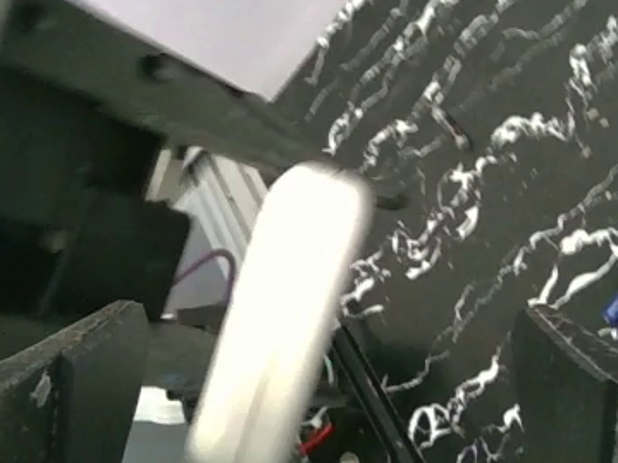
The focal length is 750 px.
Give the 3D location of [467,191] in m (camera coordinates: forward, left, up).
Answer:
(0.567, -0.123, 0.030)

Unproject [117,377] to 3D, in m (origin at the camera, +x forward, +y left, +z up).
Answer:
(0.136, 0.034, -0.026)

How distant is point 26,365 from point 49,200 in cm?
11.0

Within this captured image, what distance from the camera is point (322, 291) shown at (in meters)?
0.174

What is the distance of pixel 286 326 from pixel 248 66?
2.030ft

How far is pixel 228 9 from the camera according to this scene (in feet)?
2.327

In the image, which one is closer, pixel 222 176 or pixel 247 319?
pixel 247 319

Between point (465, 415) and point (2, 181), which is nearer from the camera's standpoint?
point (2, 181)

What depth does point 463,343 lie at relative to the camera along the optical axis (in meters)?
0.534

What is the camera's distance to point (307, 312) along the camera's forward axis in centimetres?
17.3

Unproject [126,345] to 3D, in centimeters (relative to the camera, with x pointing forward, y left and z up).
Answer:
(14.0, 3.3, -2.1)

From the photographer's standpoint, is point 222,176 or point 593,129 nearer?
point 593,129

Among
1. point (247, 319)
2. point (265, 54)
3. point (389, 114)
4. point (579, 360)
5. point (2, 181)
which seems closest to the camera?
point (579, 360)

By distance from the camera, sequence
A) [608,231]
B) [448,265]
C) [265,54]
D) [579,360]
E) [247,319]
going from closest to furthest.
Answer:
[579,360], [247,319], [608,231], [448,265], [265,54]

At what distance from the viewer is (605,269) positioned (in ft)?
1.548

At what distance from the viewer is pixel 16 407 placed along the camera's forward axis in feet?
0.316

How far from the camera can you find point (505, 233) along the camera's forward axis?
1.748ft

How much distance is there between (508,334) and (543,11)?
0.818ft

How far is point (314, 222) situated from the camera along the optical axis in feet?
0.573

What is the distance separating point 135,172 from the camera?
0.766 ft

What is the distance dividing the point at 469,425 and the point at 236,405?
37.3cm

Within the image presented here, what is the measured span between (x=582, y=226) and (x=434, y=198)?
0.425 feet

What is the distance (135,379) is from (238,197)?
627 mm
